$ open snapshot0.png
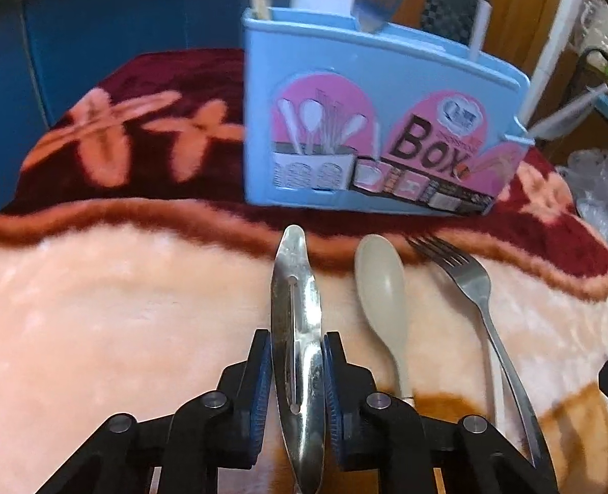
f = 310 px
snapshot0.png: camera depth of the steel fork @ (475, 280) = 5.8 in
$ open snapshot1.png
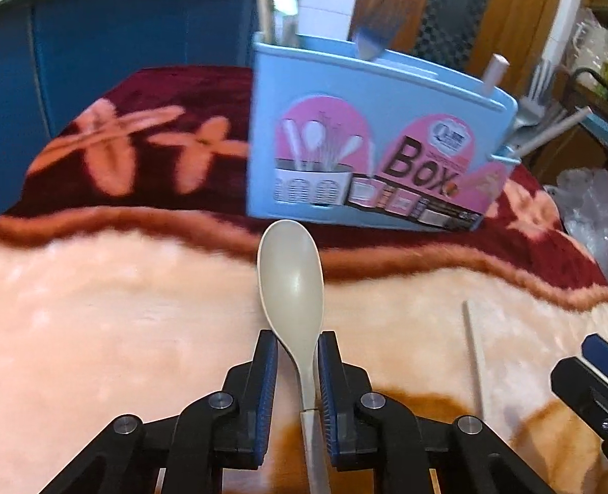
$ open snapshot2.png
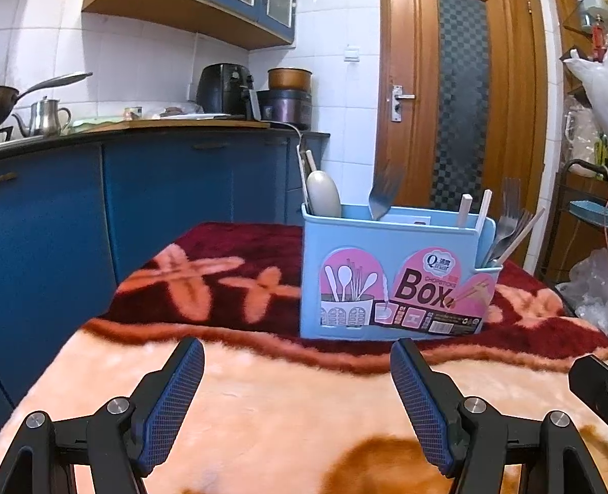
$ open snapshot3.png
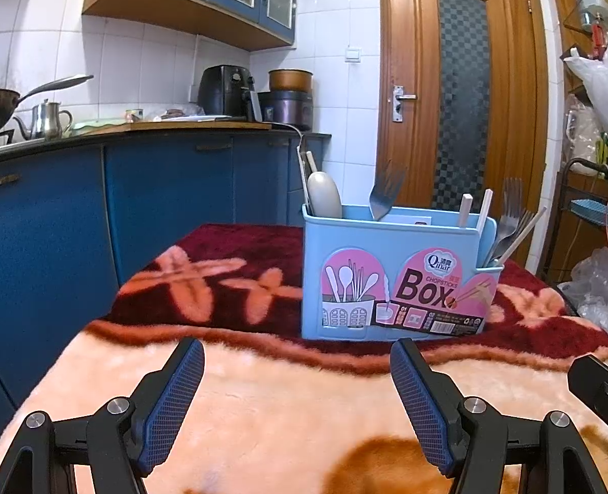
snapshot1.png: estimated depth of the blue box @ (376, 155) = 6.6 in
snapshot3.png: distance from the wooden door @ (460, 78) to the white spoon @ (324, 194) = 55.0 in
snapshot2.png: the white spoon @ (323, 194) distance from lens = 10.6 in
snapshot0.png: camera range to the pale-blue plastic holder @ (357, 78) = 5.0 in
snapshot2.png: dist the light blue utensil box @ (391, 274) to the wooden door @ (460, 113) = 54.3 in
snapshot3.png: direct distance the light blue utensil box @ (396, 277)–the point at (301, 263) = 7.4 in
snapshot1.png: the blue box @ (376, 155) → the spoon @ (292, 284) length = 3.5 in
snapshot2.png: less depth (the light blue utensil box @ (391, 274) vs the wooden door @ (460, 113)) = the light blue utensil box
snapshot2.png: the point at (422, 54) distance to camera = 47.6 in
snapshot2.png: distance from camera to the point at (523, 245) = 51.4 in
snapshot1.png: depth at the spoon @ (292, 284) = 5.1 in
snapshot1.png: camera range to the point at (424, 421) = 2.8 in
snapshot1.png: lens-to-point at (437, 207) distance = 8.0 in
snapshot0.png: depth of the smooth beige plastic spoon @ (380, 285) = 5.6 in
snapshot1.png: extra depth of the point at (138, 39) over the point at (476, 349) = 16.2 in
